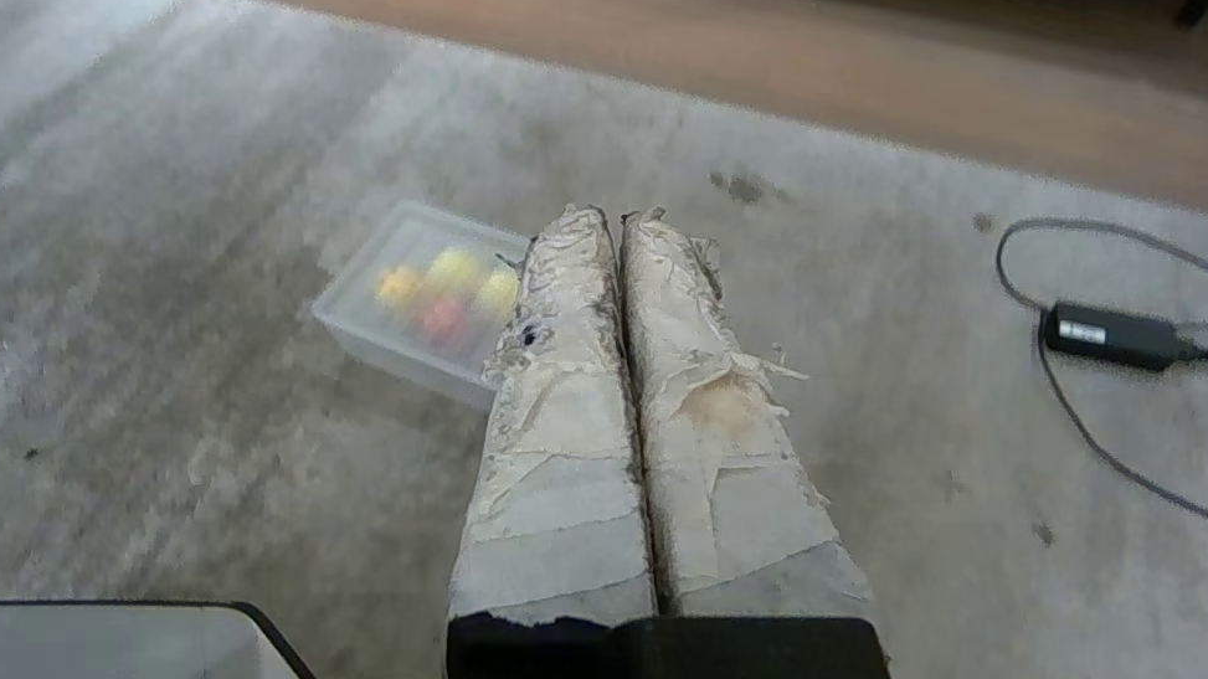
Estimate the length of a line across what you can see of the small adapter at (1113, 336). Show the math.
Physical size ≈ 15.1 cm
Edge pixels: (1042, 322), (1198, 353)
Size in the image = √((1198 - 1042)² + (353 - 322)²) = 159 px
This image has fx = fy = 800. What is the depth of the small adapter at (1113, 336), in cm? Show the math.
Depth = focal length × physical size / size in the image = 800 × 15.1 / 159 = 76.0 cm
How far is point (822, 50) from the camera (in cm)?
115.8
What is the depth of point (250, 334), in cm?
89.3
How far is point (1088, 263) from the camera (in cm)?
87.4
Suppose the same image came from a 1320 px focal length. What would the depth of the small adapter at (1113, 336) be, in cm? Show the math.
Depth = focal length × physical size / size in the image = 1320 × 15.1 / 159 = 125.4 cm
